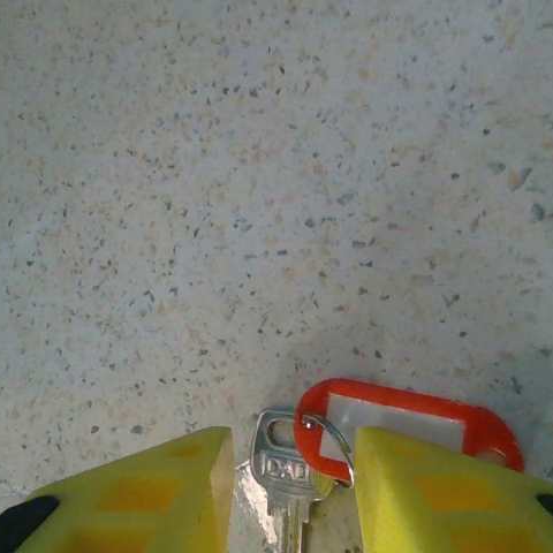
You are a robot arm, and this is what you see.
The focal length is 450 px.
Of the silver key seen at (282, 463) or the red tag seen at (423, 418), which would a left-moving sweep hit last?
the silver key
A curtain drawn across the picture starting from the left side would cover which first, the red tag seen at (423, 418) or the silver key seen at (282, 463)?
the silver key
